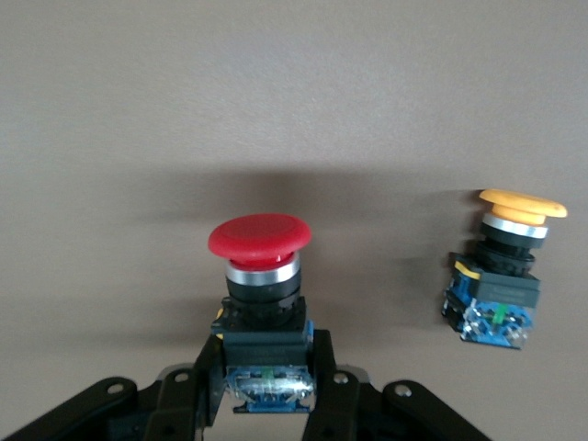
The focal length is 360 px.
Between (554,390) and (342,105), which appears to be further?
(554,390)

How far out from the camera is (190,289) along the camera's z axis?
8.20 inches

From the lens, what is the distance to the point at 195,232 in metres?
0.202

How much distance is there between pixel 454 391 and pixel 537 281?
90mm

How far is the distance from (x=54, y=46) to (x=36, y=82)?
0.021 metres

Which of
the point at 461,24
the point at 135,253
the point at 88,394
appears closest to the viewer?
the point at 88,394

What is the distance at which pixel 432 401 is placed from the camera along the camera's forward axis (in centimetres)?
10.3

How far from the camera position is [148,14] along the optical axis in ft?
0.592

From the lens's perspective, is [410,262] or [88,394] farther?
[410,262]

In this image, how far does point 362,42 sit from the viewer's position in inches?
7.20

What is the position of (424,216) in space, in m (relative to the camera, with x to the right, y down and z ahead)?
(0.072, -0.003, 0.200)

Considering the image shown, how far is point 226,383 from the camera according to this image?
14.1cm

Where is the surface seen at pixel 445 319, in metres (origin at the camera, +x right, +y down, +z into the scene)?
(0.089, 0.058, 0.212)

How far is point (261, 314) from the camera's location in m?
0.133

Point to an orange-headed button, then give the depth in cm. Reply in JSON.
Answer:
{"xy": [500, 276], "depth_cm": 17.9}

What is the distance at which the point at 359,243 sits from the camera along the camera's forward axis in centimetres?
20.3

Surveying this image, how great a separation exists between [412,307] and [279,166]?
0.373ft

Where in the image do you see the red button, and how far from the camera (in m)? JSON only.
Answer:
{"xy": [261, 242], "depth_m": 0.127}

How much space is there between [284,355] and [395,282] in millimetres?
98
